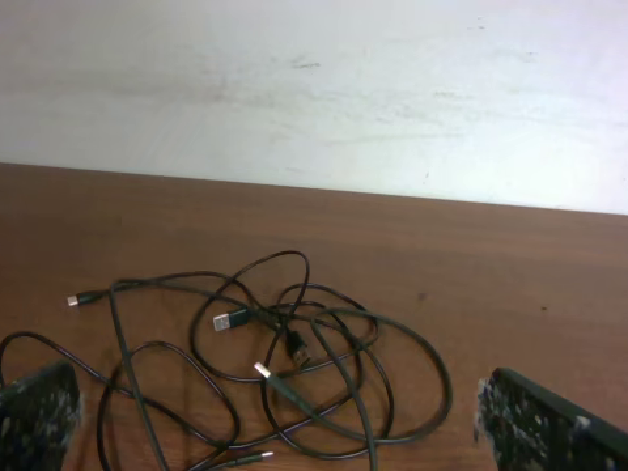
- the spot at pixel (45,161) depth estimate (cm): 64
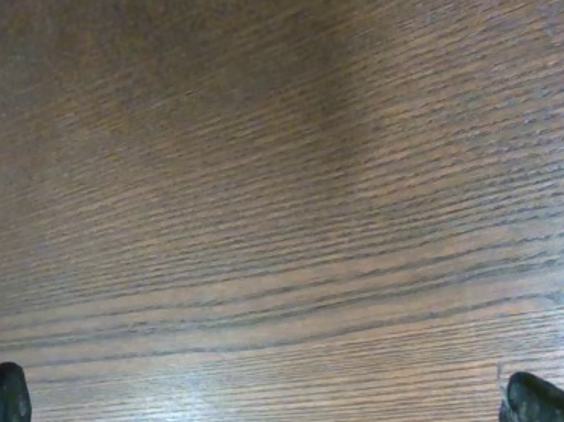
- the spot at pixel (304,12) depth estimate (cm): 14
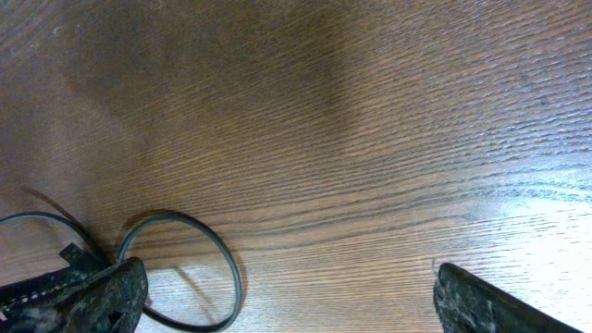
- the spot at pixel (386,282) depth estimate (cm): 17
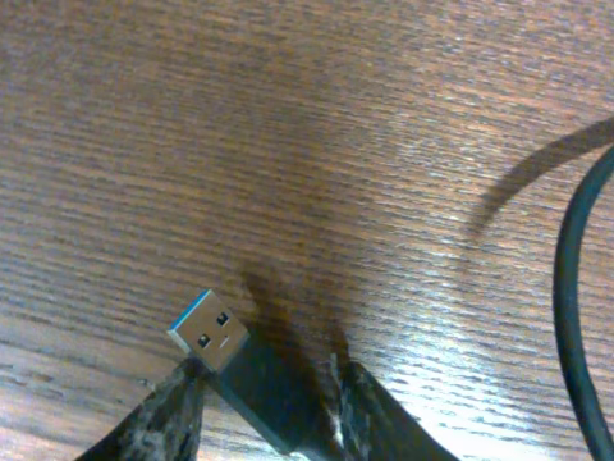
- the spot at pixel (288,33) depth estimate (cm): 9
